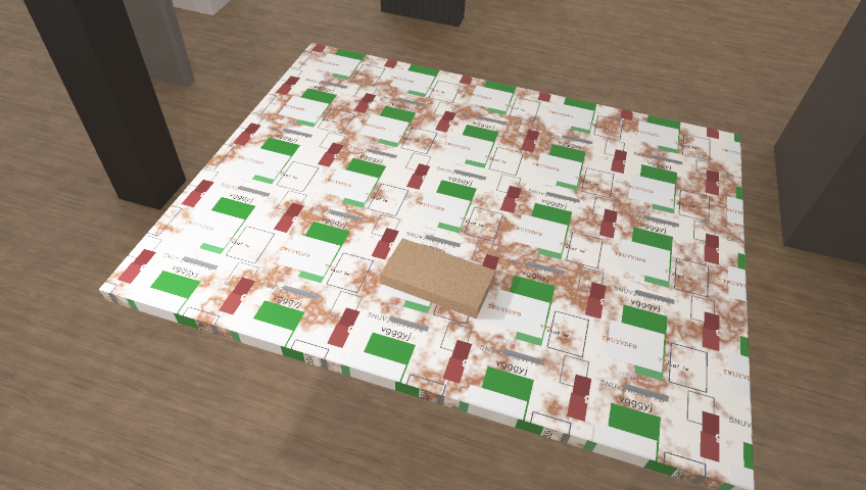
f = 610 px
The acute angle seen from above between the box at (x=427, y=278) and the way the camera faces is 70 degrees.
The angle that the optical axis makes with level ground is 49 degrees.
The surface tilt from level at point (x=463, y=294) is 0 degrees.
